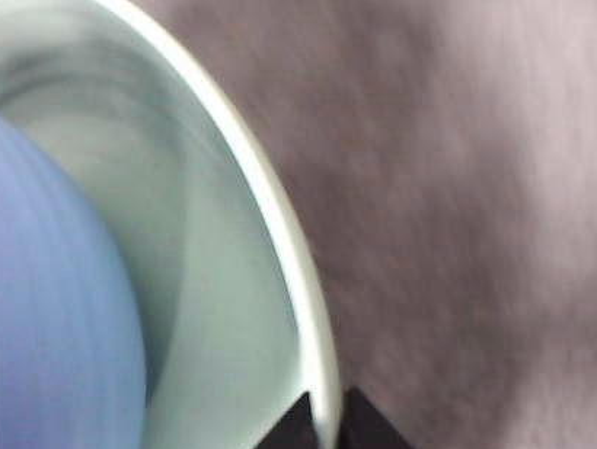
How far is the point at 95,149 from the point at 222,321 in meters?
0.05

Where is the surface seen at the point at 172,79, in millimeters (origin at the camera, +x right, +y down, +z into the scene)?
(-25, -29, 135)

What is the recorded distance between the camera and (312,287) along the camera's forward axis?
4.23 inches

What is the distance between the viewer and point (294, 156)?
0.595 ft

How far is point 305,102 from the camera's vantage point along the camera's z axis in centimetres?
18.3

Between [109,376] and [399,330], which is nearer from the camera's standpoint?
[109,376]

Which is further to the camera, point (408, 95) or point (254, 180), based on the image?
point (408, 95)

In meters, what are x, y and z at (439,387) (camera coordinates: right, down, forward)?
(0.032, 0.037, 0.147)

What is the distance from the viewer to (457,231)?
5.97 inches

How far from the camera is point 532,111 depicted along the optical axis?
0.15 metres

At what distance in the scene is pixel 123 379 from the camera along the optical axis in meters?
0.12

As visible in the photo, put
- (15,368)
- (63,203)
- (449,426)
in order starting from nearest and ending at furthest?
1. (15,368)
2. (63,203)
3. (449,426)

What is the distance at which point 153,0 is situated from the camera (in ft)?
0.75

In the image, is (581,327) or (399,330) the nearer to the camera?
(581,327)

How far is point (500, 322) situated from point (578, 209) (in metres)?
0.03

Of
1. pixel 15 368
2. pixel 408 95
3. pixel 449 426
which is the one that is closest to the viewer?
pixel 15 368

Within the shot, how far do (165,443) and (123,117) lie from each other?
73mm

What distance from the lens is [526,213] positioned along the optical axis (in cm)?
14.4

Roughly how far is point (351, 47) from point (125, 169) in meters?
0.07

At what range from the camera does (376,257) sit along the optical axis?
16.1 cm

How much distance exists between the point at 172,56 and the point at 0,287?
51mm

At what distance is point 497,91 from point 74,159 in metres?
0.10

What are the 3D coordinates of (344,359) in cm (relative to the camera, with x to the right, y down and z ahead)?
(1.1, 3.4, 16.1)
